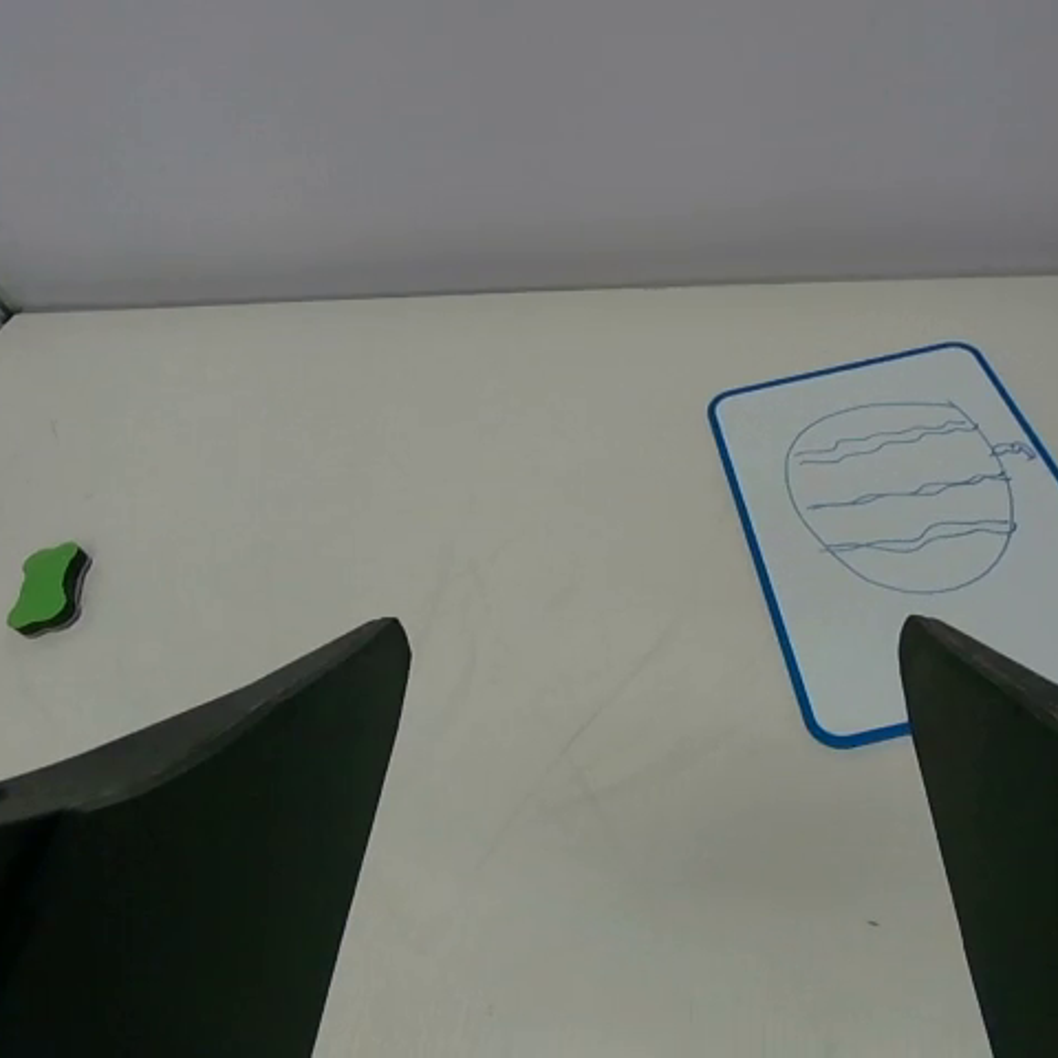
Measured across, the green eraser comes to 0.043 m.
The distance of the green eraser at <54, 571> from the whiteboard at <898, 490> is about 0.608 m.
